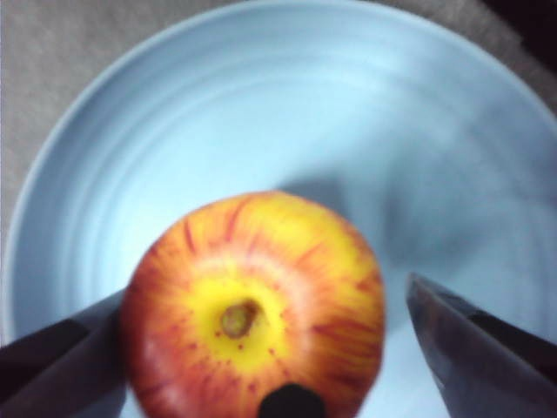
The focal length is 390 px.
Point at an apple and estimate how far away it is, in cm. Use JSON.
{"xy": [256, 296], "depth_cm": 8.5}
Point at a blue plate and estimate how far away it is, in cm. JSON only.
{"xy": [354, 106], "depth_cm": 14.2}
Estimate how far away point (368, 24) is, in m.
0.125
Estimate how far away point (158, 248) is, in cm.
9.3
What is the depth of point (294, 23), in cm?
12.7
